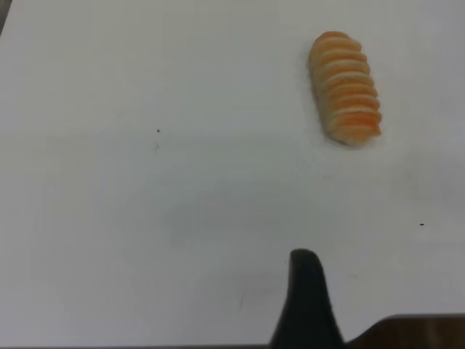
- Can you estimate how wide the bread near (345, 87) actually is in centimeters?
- 6.6cm.
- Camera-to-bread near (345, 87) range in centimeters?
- 48.1cm.
